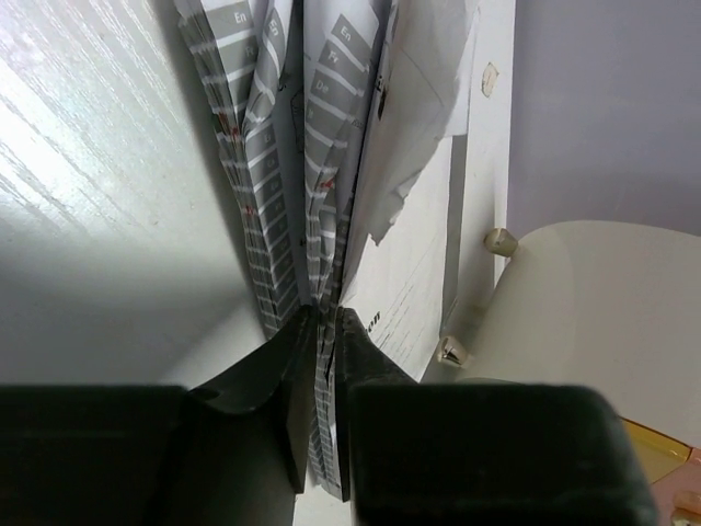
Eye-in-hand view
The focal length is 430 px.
Please determine whether the surface at x=50, y=368 is closer to the camera than the surface at x=285, y=296. Answer yes or no.
Answer: Yes
Camera distance of the surface at x=377, y=141? No need to be exact. Write numbers in words.
Answer: Thirteen centimetres
Please give distance of the surface at x=691, y=231 from the surface at x=377, y=141. No need to be exact. Write numbers in words.
Answer: Forty-one centimetres
